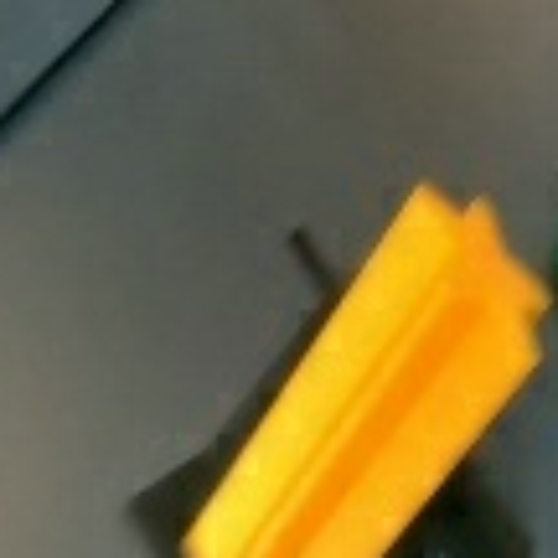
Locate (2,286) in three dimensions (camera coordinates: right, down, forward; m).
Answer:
(-0.130, 0.001, 0.413)

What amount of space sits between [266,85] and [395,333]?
180 mm

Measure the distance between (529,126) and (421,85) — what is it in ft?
0.180

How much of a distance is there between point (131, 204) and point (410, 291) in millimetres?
196

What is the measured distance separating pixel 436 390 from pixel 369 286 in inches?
1.31

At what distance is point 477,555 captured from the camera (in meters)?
0.328

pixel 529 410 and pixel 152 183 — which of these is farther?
pixel 152 183

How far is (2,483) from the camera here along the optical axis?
39.2 centimetres

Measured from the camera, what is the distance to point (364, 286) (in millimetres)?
261

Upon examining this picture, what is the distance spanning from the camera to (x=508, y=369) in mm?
231

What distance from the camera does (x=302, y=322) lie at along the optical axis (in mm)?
372

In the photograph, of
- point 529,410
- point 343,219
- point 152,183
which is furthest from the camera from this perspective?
point 152,183

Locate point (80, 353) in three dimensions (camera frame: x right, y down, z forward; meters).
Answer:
(-0.090, 0.024, 0.396)

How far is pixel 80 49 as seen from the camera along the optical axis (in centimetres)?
43.3

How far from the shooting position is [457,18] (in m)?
0.386

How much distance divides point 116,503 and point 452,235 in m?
0.201

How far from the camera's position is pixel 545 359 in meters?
0.342

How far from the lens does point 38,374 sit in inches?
15.71

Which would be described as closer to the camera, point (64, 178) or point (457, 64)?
point (457, 64)

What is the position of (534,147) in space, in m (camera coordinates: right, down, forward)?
(0.119, -0.046, 0.363)

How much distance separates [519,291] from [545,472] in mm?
112

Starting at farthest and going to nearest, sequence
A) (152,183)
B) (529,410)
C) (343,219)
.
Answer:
(152,183) > (343,219) > (529,410)

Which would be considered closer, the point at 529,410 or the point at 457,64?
the point at 529,410
